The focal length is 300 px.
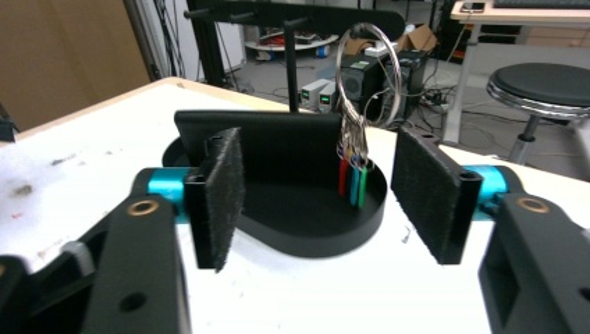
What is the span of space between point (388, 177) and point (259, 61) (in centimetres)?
267.7

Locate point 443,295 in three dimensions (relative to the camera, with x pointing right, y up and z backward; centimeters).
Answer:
(12.1, -10.6, -24.6)

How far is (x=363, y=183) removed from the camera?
31.4cm

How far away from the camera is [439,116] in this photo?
1.833 m

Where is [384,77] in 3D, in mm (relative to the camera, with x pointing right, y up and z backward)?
(506, 504, -1703)

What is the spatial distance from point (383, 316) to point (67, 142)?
541 mm

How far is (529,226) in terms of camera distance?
6.4 centimetres

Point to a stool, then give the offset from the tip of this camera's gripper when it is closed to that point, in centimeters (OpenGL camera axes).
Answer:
(543, 86), offset (68.0, 22.7, -72.0)

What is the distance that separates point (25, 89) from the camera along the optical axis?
1.488 m

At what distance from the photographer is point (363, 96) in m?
1.628

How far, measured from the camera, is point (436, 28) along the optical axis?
8.839ft

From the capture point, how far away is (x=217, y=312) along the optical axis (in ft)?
0.807

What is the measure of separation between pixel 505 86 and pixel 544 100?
4.19 inches

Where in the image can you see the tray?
(313,230)

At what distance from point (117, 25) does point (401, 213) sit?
1.945 metres

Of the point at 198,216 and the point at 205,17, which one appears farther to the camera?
the point at 205,17

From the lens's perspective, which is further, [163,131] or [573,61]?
[573,61]

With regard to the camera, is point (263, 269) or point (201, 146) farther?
point (201, 146)

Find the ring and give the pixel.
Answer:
(366, 66)

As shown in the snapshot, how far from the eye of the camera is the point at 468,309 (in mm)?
235
